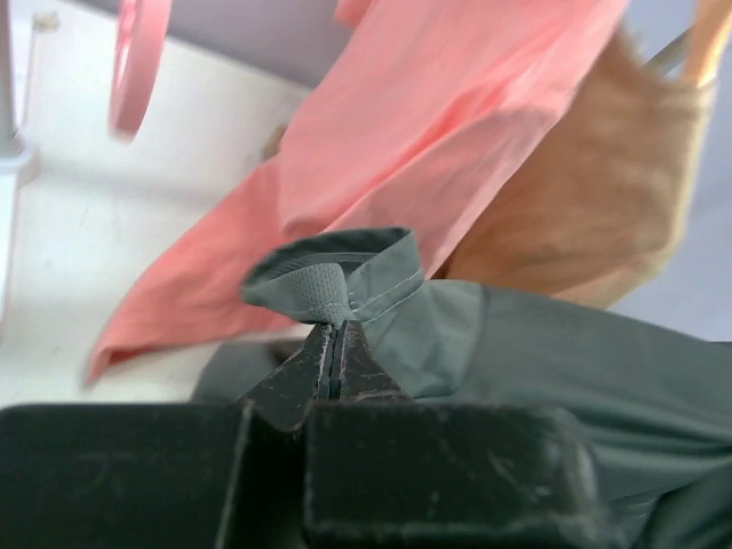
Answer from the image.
Input: Please report the distance between the lens and the spot at pixel (x=142, y=257). Give it in centimeters. Answer in JSON.
Output: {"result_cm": 45}
Input: Q: distance between the spot at pixel (x=40, y=335) and the spot at pixel (x=308, y=289)? Give it in centimeters. Answer in JSON.
Output: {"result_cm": 33}
Input: What distance separates the spot at pixel (x=241, y=40) from the camera? Give it in centimeters. Answer in JSON.
Output: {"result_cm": 62}
Input: The spot at pixel (x=169, y=219) from the spot at pixel (x=416, y=17), distance? Give it in centimeters. Answer in JSON.
Output: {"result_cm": 31}
Input: Looking at this photo, is the spot at pixel (x=169, y=219) farther from the camera than the spot at pixel (x=132, y=71)? Answer in JSON.
Output: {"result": true}
Input: Pick the nearer of the spot at pixel (x=308, y=289) and the spot at pixel (x=40, y=335). Answer in JSON.
Output: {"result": "spot at pixel (x=308, y=289)"}
Input: I'm wondering how far the spot at pixel (x=142, y=257) is from the spot at pixel (x=241, y=40). Give it in centimeters. Answer in JSON.
Output: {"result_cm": 36}
Input: Quick one: depth of the spot at pixel (x=416, y=17)? Give it in centimeters. Answer in JSON.
Output: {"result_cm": 34}
